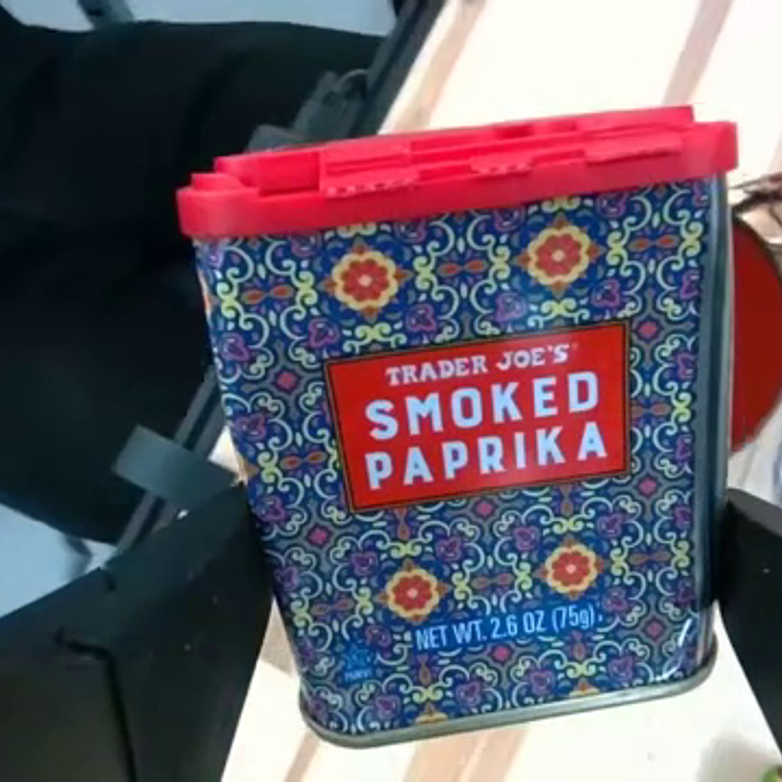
object width the smoked paprika tin: 6.2 cm
estimated depth of the red lid located at (413, 174): 7.8 cm
the smoked paprika tin depth (from camera): 8.0 cm
the smoked paprika tin located at (465, 279) / the red lid located at (413, 174) distance: 1.3 cm
